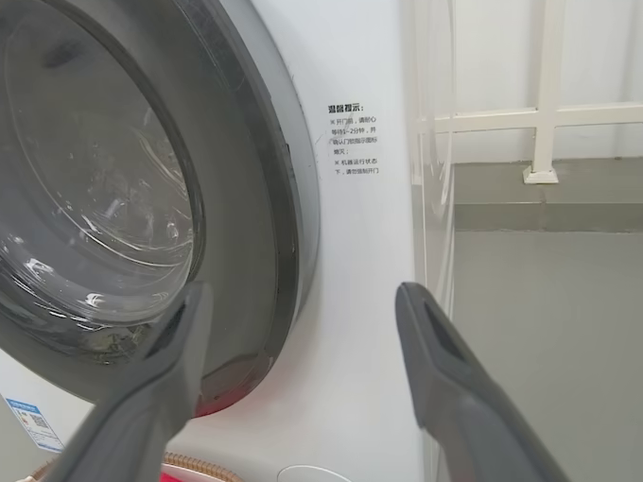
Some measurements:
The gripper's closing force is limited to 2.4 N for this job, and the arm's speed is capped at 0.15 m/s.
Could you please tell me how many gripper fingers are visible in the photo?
Two gripper fingers.
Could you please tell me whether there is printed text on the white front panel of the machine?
Yes, there is.
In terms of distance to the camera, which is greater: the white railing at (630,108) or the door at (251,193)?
white railing
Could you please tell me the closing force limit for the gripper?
2.4 N.
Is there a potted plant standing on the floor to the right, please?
No, there is no potted plant on the floor there.
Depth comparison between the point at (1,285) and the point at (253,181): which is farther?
point at (1,285)
